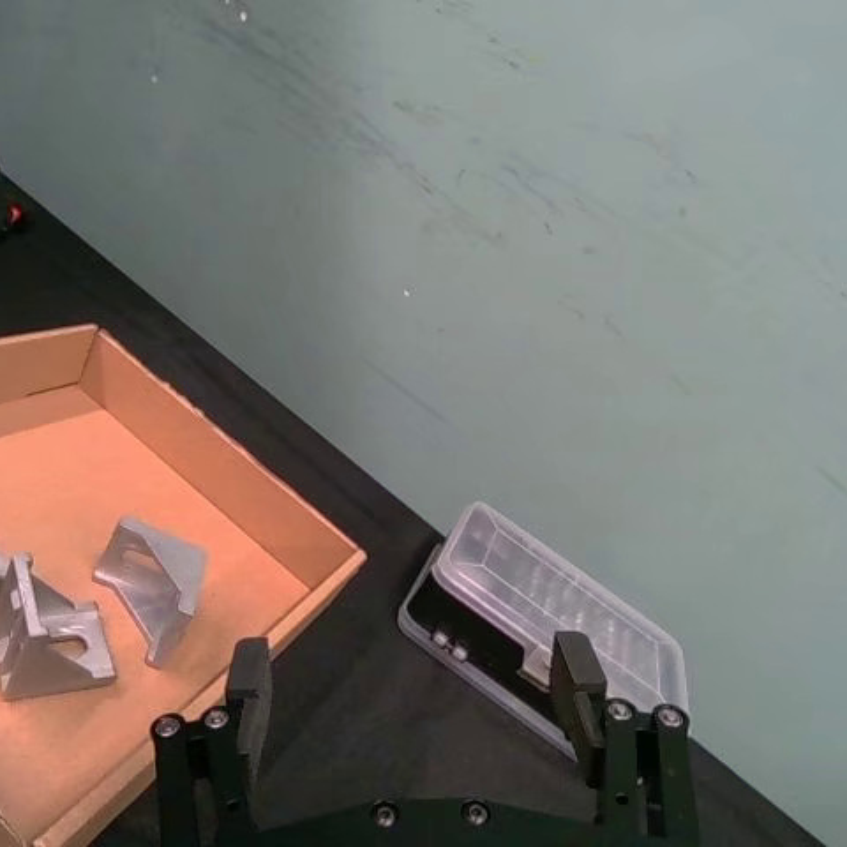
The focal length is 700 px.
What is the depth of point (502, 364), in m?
0.708
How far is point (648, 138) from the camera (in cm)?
59.8
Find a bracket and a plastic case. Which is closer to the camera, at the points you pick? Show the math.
Bracket: pixel (25, 643), depth ≈ 22.6 cm
Plastic case: pixel (487, 604), depth ≈ 35.9 cm
Compare the depths: 22.6 < 35.9
Closer: bracket
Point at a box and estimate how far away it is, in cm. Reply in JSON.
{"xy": [39, 436], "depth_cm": 35.5}
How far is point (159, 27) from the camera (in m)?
0.792
